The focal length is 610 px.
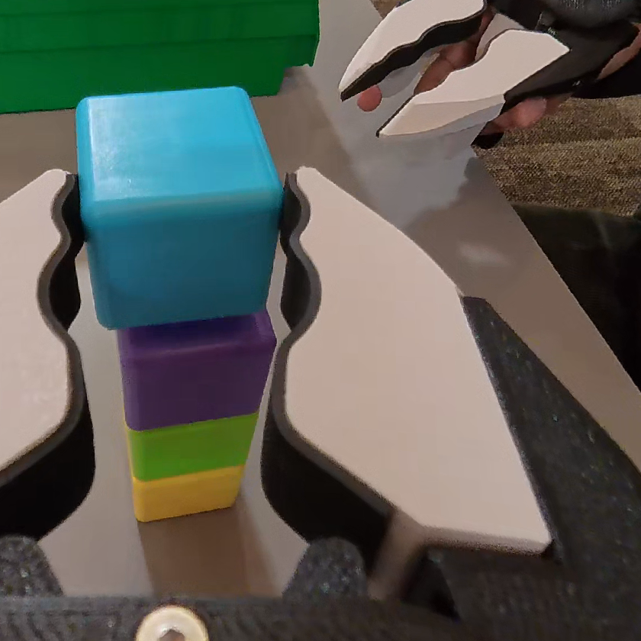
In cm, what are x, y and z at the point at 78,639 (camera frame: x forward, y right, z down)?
(5.2, -2.0, 2.6)

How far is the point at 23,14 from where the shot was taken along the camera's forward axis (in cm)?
30.7

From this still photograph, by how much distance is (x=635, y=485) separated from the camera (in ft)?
0.260

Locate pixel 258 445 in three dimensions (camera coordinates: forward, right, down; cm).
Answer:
(28.1, -3.1, 5.3)

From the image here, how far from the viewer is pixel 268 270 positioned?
0.140 metres

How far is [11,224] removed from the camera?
0.098m

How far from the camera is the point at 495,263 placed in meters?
0.377

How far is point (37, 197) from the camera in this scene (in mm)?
105

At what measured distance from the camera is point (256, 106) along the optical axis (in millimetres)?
419

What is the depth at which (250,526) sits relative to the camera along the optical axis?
264mm

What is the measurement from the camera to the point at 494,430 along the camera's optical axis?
0.082m
